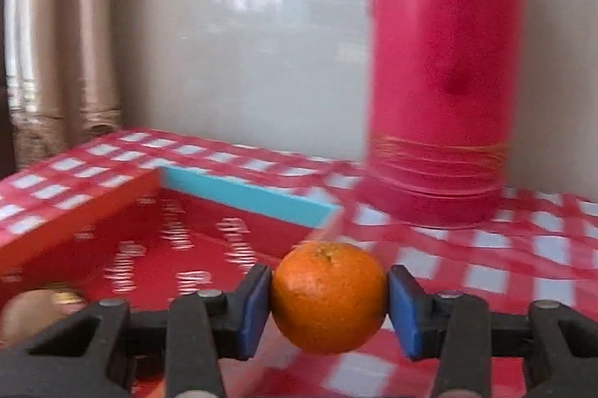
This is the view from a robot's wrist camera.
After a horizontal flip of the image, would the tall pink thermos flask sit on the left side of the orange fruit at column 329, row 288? Yes.
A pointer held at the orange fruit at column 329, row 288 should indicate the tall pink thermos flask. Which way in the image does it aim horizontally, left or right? Right.
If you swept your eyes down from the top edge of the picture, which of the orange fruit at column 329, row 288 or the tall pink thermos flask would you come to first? The tall pink thermos flask.
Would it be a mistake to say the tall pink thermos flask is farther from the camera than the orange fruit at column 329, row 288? No.
